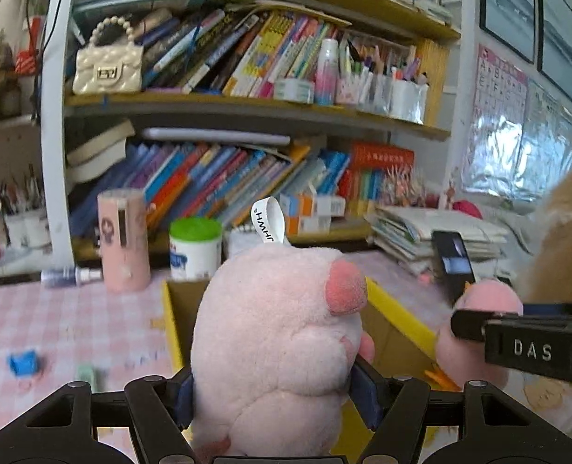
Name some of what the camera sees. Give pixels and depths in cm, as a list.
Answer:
- pink cylinder (125, 241): 51.0 cm
- pale pink plush toy (279, 329): 10.9 cm
- green-lidded white jar (195, 250): 56.0 cm

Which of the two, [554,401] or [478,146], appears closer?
[554,401]

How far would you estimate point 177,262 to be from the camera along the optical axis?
0.570m

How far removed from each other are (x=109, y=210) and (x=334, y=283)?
18.94 inches

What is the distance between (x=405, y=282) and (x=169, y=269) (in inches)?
18.61

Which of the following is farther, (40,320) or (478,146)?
(478,146)

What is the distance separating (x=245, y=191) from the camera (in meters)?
0.758

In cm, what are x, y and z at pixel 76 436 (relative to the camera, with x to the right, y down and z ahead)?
(-4.6, 4.3, 5.6)

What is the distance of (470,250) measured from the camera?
68.3 centimetres

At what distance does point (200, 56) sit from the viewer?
2.027ft

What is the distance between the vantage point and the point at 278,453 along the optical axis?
102mm

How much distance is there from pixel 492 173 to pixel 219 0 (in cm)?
141.8

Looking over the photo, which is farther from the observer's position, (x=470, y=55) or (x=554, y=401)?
(x=470, y=55)

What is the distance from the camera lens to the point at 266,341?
0.108 metres

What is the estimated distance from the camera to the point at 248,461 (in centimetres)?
5.5

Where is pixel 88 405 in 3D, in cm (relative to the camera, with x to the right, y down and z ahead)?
(-5.1, 4.3, 7.1)

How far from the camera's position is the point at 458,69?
2.620ft

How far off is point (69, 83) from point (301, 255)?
605 mm
